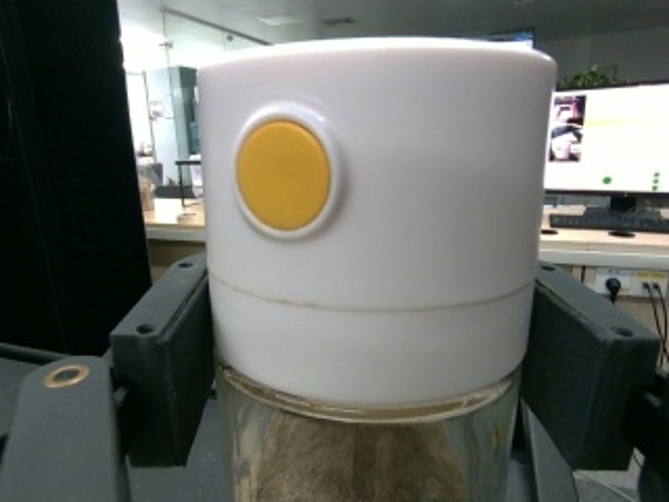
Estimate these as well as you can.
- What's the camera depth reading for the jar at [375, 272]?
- The camera is 6 centimetres from the jar at [375, 272].
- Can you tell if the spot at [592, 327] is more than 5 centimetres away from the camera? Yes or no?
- Yes
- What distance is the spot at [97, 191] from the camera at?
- Estimated at 121 centimetres.
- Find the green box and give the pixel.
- I can't spot any green box.
